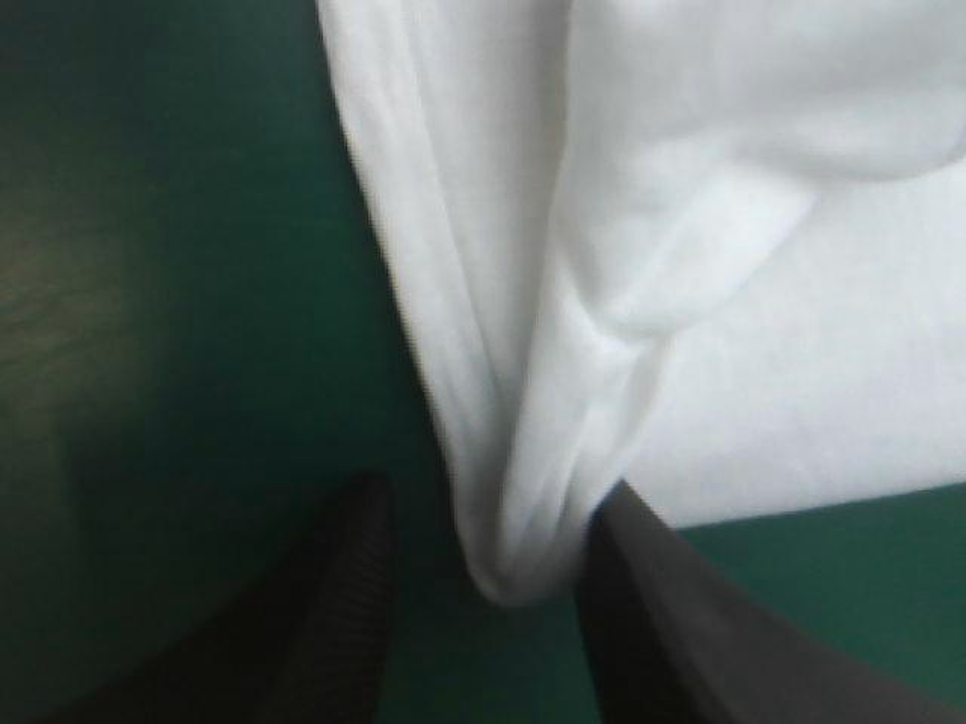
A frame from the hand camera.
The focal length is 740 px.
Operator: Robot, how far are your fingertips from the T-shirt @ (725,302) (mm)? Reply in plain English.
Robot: The gap between the jaw tips and the T-shirt @ (725,302) is about 51 mm.
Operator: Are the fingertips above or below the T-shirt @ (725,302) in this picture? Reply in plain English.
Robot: The fingertips appear below the T-shirt @ (725,302) in the picture.
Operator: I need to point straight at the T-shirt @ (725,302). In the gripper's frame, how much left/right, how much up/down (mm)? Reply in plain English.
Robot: The alignment correction needed for the T-shirt @ (725,302) in gripper coordinates is 36 mm right and 35 mm up.
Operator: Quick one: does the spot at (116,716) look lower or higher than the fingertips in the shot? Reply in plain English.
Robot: In the shot, the spot at (116,716) appears lower than the fingertips.
